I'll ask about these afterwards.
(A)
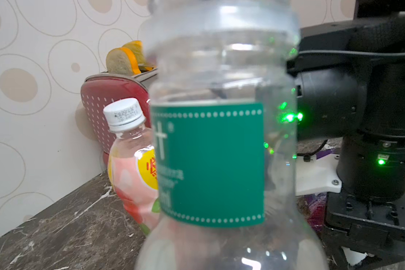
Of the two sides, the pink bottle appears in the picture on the left.
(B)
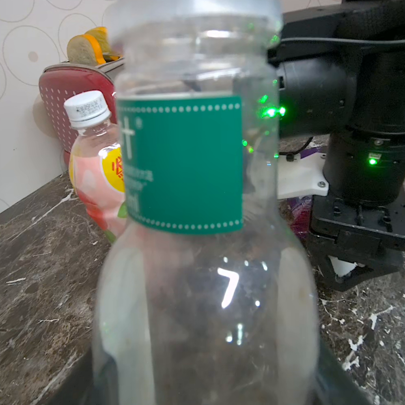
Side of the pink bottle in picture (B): left.
